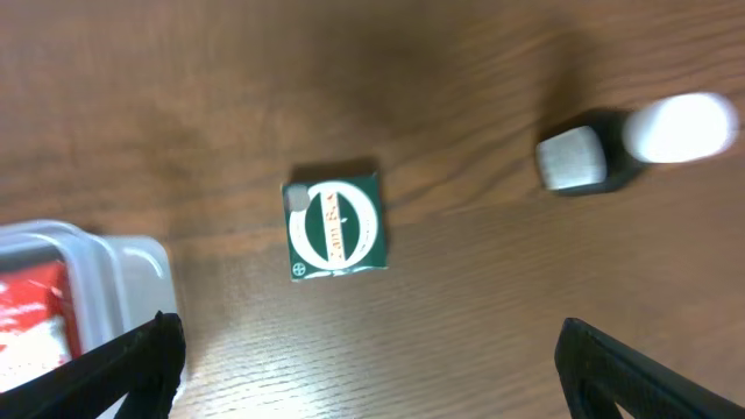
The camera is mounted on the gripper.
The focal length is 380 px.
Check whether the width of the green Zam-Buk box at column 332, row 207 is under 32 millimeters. No
